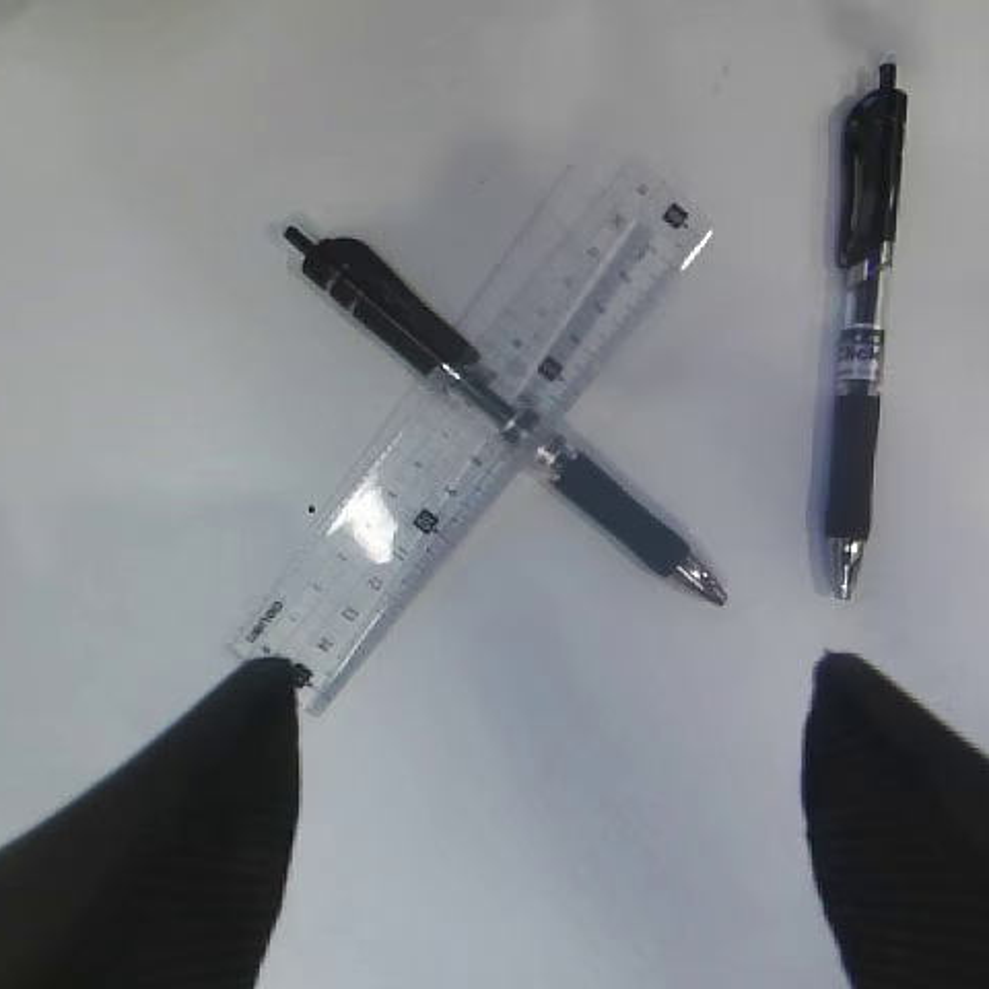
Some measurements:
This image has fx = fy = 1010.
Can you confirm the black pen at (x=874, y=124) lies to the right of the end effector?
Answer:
Yes.
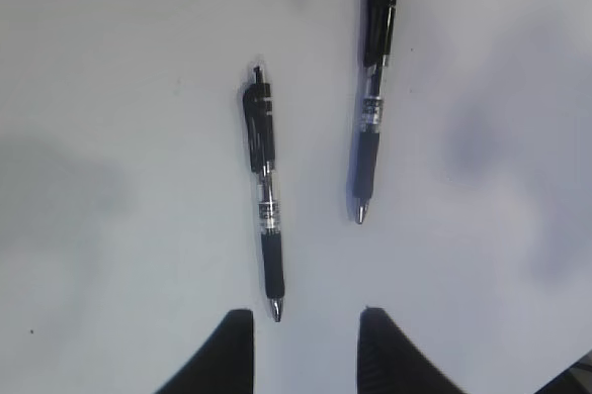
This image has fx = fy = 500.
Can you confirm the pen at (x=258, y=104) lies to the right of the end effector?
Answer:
No.
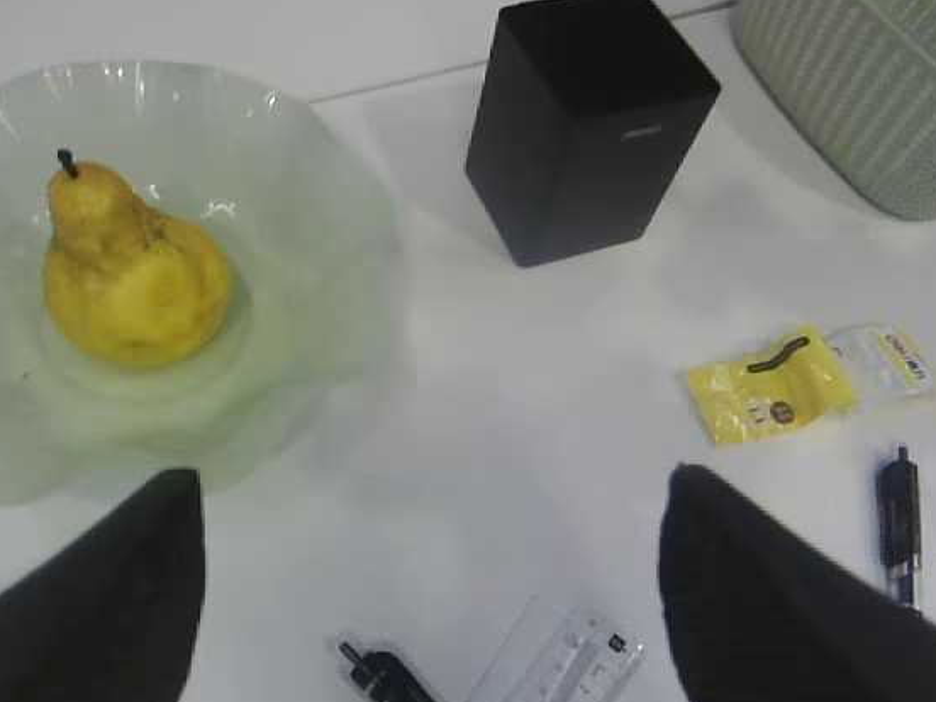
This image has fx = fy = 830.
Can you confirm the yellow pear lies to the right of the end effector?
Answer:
No.
